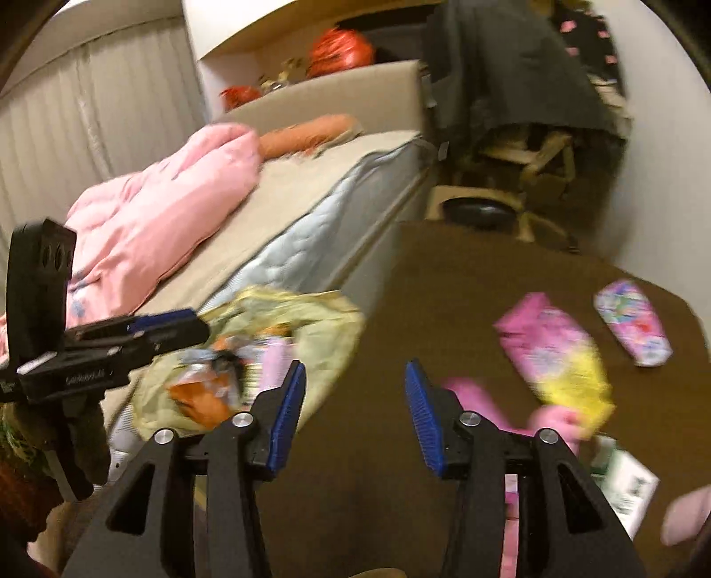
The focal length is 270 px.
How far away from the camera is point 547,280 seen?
26.1 cm

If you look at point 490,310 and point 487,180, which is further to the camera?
point 487,180

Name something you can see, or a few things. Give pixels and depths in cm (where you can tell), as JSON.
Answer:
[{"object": "bed", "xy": [279, 234], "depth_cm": 45.4}, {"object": "bag", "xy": [311, 319], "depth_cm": 29.1}, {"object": "pink blanket", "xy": [156, 222], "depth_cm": 38.7}, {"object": "small flowery packet", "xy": [633, 322]}, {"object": "brown table", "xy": [466, 276], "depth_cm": 28.3}]

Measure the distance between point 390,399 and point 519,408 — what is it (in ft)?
0.342

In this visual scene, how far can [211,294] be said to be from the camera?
36.2 cm

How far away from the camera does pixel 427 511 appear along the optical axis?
13.6 cm

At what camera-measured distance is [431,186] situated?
1.161 m

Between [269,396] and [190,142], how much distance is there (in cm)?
106.5

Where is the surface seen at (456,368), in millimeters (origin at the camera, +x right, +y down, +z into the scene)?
(83, 57, 210)

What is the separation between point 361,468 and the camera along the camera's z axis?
0.165 m

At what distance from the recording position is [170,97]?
1.532m

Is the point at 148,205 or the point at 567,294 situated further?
the point at 148,205

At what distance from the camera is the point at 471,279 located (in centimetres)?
27.9

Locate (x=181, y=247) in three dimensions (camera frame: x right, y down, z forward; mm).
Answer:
(-317, -95, 424)

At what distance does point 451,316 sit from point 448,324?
1.0 centimetres

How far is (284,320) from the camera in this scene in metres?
0.306

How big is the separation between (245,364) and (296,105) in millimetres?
1370

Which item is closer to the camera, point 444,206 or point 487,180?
point 444,206
